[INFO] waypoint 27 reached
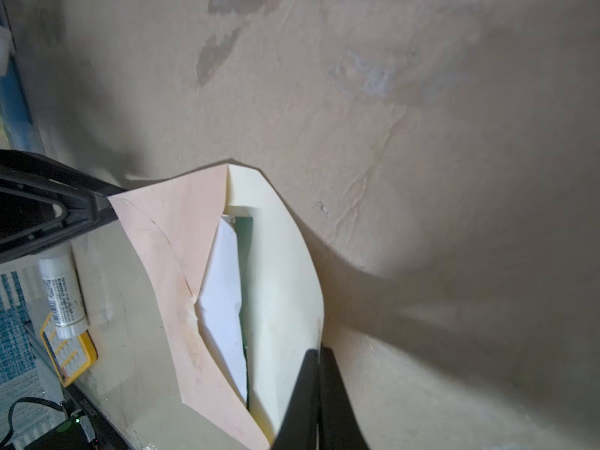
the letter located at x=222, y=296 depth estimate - 5.9 inches
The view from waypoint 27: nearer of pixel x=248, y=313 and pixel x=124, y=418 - Pixel x=248, y=313
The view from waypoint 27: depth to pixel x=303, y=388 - 2.9 inches
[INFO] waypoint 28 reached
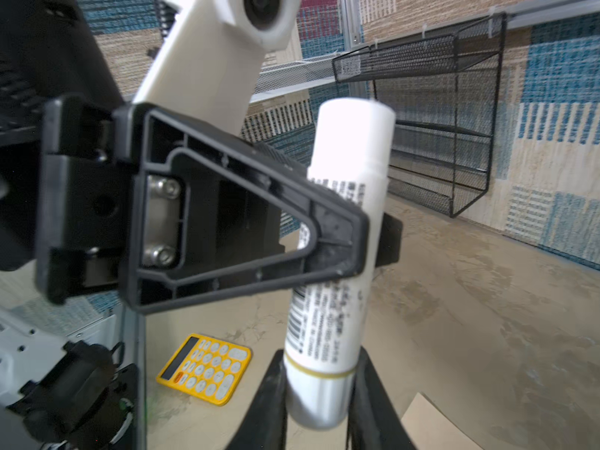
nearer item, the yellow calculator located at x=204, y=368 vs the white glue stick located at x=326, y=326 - The white glue stick
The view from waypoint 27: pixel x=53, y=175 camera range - 7.1 inches
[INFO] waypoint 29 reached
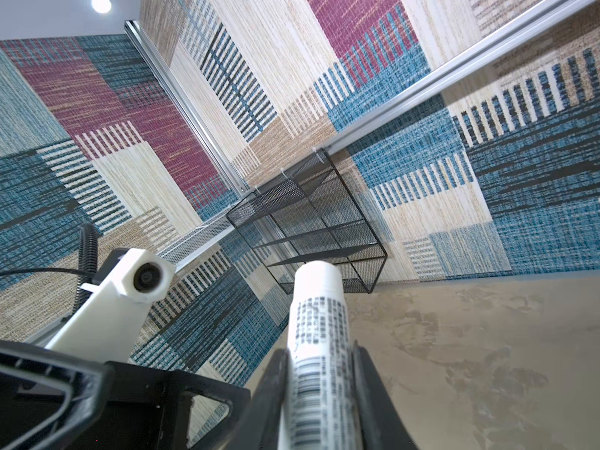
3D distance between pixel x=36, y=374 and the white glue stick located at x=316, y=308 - 4.4 inches
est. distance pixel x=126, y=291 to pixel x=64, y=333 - 1.4 inches
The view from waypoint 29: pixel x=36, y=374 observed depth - 4.2 inches
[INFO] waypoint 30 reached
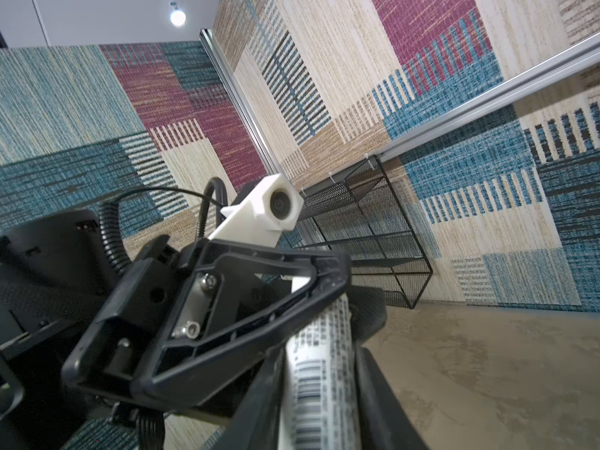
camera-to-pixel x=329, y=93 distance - 23.5 inches
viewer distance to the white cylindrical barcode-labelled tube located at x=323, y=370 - 3.2 inches
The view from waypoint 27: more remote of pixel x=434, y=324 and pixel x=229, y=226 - Pixel x=229, y=226
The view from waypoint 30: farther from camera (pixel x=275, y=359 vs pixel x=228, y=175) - Pixel x=228, y=175
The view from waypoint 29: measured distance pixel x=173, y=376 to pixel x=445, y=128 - 19.9 inches
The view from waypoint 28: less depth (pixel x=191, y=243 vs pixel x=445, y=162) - Pixel x=191, y=243
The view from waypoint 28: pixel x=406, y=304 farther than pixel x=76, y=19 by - 12.1 inches
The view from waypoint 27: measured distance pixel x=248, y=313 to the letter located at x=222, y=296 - 0.8 inches
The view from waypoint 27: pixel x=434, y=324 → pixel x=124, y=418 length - 15.6 inches
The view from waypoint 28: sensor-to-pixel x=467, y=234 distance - 21.6 inches
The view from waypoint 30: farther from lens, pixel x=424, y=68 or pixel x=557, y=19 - Pixel x=424, y=68
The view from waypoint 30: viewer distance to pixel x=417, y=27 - 16.4 inches
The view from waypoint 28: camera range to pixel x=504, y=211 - 20.6 inches
